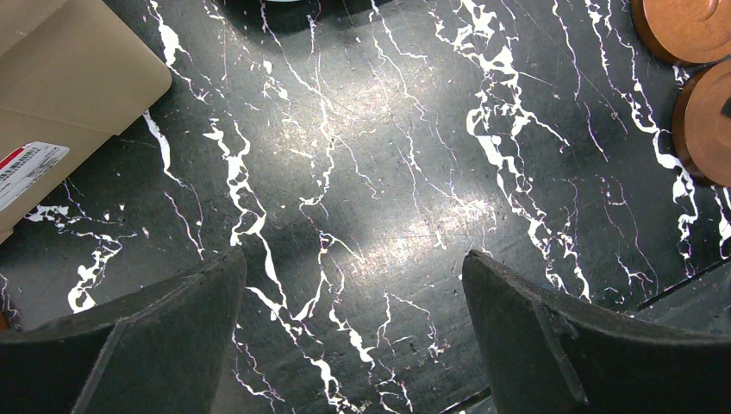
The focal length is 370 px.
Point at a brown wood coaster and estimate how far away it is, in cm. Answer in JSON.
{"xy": [702, 124], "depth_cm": 31.2}
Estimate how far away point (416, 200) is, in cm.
29.1
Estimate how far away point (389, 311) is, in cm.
29.4
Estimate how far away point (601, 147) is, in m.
0.310
